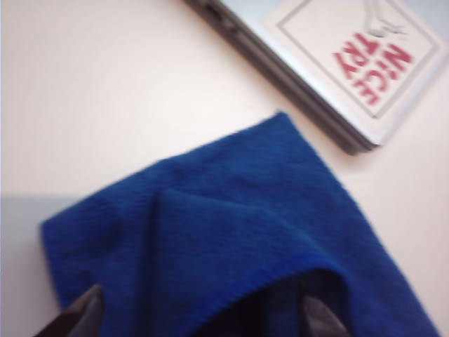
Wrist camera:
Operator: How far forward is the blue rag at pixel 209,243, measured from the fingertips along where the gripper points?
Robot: 0.9 in.
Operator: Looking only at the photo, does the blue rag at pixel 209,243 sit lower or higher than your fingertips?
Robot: Higher.
